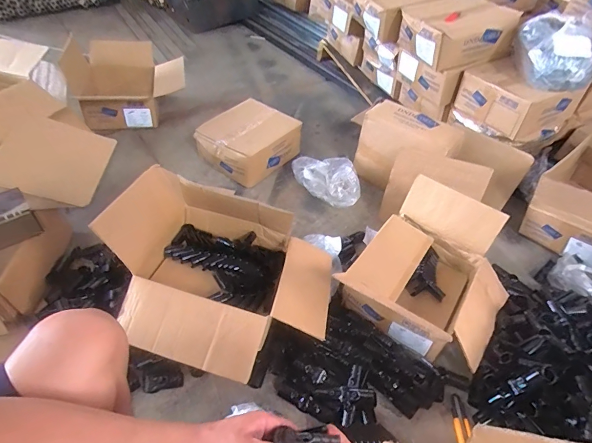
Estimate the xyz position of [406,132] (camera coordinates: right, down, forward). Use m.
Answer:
(0.377, -0.304, 1.231)

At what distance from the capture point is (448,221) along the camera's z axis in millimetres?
1056

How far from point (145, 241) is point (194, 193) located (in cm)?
16.6

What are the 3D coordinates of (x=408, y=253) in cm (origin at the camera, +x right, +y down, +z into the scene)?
(31.3, 9.0, 100.5)

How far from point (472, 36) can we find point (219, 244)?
1.128 m

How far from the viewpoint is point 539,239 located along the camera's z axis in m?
1.240

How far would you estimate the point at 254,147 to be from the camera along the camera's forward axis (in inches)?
50.89

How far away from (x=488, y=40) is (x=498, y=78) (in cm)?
16.7

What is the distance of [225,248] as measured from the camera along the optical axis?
0.978 meters

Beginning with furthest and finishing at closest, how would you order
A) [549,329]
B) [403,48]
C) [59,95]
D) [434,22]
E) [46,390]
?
[59,95] → [403,48] → [434,22] → [549,329] → [46,390]

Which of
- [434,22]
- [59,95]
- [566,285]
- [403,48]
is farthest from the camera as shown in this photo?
[59,95]

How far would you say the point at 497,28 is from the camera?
1302 millimetres

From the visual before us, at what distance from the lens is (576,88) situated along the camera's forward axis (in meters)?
1.195

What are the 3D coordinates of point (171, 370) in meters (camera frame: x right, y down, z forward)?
(-0.287, 0.342, 0.830)

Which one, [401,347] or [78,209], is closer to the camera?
[401,347]

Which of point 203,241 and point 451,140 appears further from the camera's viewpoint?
point 451,140

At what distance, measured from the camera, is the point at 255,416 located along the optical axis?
423 mm

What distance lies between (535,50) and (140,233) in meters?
1.336

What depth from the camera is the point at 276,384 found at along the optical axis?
2.804 feet

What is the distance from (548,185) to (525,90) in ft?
1.133

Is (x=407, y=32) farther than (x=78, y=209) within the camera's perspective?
Yes

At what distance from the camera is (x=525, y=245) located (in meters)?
1.251

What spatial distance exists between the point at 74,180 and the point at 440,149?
50.69 inches
